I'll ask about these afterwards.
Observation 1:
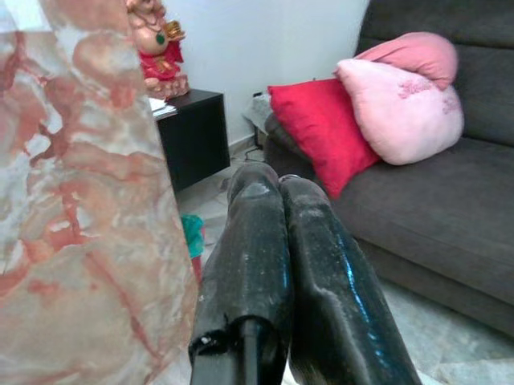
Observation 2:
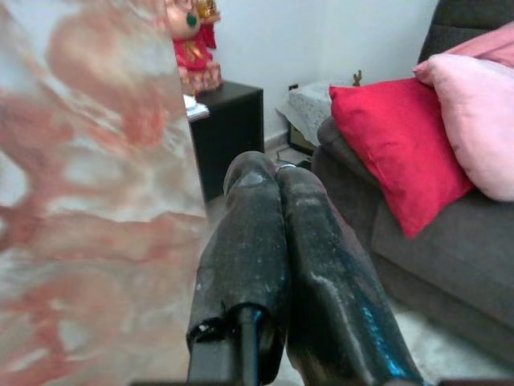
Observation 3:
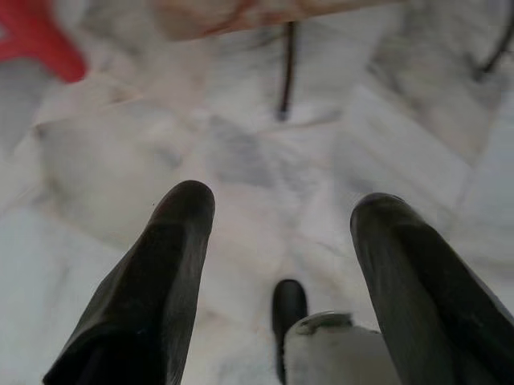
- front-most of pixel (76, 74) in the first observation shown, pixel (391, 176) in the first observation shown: pixel (76, 74) in the first observation shown
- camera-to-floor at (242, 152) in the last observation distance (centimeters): 71
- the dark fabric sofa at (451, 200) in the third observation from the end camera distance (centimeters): 81
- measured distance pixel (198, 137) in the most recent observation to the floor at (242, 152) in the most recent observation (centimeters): 11
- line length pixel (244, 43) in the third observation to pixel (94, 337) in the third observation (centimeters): 83
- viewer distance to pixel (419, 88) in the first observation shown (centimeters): 85
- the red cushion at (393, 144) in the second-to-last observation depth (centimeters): 70
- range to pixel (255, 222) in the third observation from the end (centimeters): 6
